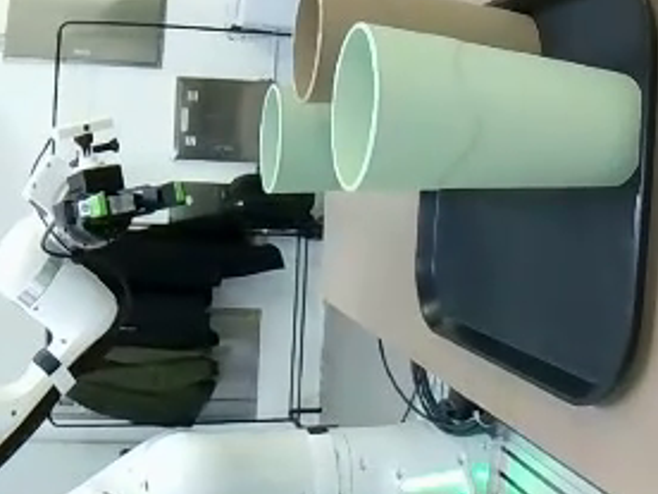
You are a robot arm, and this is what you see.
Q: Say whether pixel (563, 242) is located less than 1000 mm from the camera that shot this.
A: yes
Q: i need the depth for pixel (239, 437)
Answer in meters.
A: roughly 0.928 m
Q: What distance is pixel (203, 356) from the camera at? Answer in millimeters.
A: roughly 4061 mm
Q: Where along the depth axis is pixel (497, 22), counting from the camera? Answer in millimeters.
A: roughly 556 mm
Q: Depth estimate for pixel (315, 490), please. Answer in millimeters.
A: roughly 941 mm
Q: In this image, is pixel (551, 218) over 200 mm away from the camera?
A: yes
